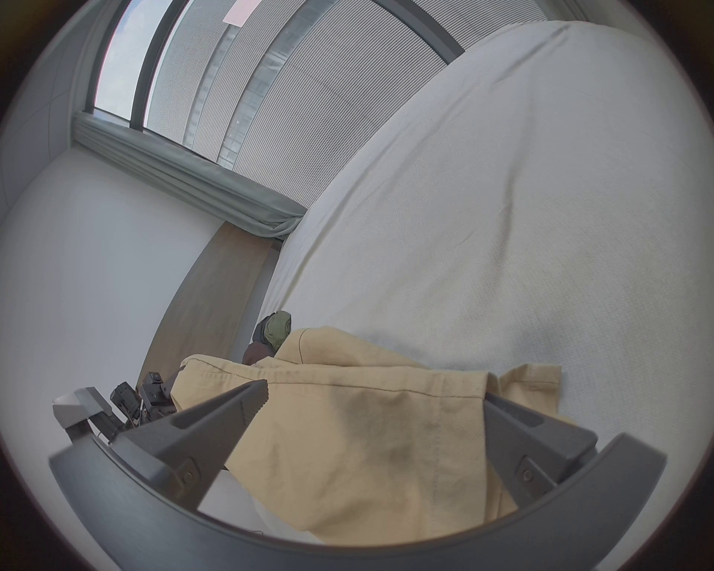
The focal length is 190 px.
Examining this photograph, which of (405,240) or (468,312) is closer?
(468,312)

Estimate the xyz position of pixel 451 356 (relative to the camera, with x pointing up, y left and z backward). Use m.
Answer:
(-0.059, -0.080, -0.147)

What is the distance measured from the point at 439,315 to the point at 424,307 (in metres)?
0.021

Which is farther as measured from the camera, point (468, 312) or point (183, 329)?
point (183, 329)

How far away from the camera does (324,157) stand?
40.84 inches

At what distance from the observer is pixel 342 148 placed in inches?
39.22

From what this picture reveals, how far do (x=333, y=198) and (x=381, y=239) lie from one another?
0.559 m

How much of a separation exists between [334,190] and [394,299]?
756mm

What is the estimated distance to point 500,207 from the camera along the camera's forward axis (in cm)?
15.6

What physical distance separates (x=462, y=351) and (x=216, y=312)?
1.133 metres

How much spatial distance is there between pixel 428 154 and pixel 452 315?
1.025ft

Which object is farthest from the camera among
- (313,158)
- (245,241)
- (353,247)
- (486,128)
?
(245,241)

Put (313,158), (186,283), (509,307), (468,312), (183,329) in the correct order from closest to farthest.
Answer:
(509,307), (468,312), (183,329), (186,283), (313,158)

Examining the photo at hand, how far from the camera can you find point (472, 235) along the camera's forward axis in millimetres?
174

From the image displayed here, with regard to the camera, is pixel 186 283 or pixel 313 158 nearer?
pixel 186 283

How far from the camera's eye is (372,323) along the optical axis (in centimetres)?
24.8

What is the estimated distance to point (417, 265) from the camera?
0.224m

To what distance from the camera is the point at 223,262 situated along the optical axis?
104.4cm

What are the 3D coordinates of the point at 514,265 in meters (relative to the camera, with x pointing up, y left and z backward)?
(0.017, -0.129, -0.130)

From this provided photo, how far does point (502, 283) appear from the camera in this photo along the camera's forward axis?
0.133 meters

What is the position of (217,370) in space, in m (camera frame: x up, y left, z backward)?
(-0.119, 0.194, -0.220)

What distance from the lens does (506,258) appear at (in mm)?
137

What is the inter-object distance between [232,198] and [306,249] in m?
0.827
